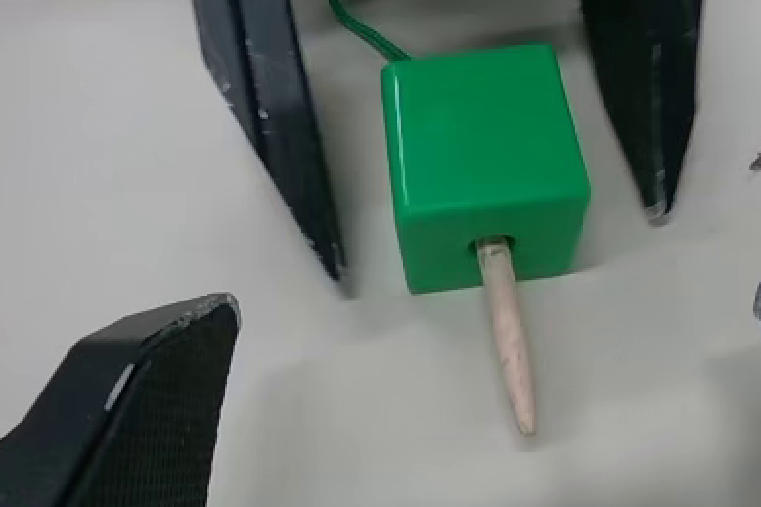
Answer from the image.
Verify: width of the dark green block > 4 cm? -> Nope
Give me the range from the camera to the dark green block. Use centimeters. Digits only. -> 11.2
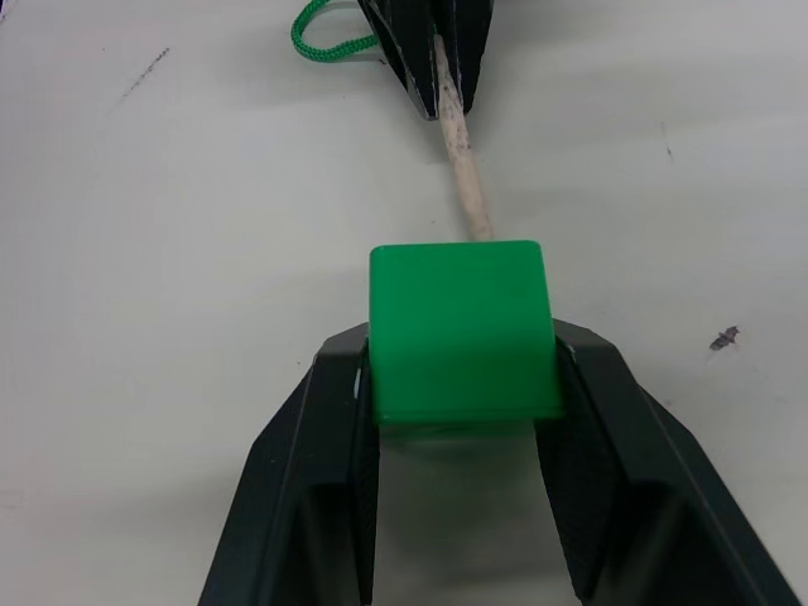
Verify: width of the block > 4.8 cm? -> Nope
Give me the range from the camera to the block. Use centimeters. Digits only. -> 7.5
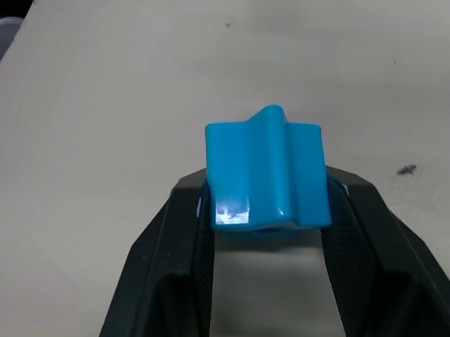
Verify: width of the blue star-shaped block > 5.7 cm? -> Nope
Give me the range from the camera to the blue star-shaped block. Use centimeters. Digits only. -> 7.5
